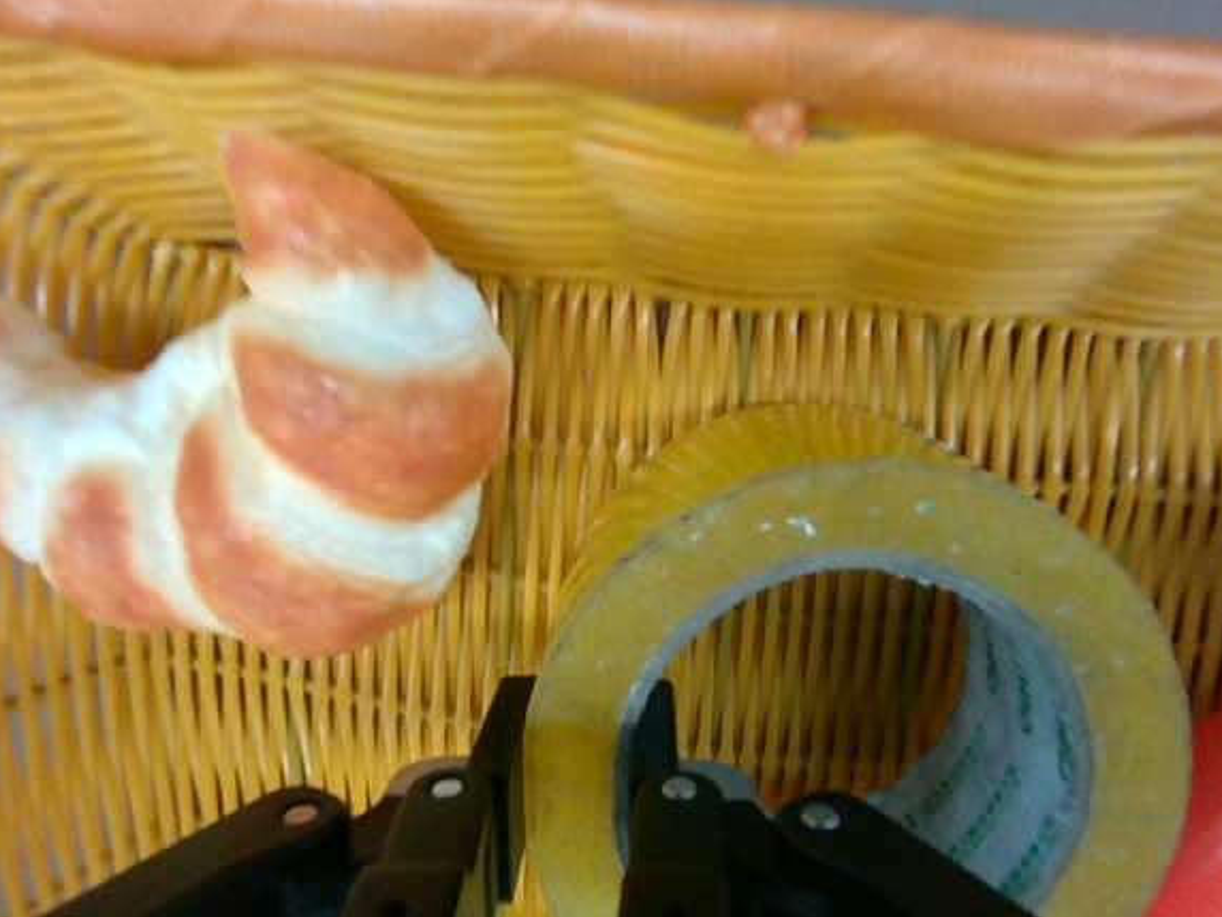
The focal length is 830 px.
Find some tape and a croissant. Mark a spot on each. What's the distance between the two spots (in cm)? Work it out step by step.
Tape: at (1056, 591), depth ≈ 12.3 cm
Croissant: at (268, 462), depth ≈ 13.0 cm
Gap across the image ≈ 12.3 cm
Depth gap = 13.0 - 12.3 = 0.7 cm
Distance = sqrt(gap across the image^2 + depth gap^2) = sqrt(12.3^2 + 0.7^2) = 12.3 cm
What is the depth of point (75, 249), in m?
0.157
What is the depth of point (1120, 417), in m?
0.172
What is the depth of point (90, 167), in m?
0.143
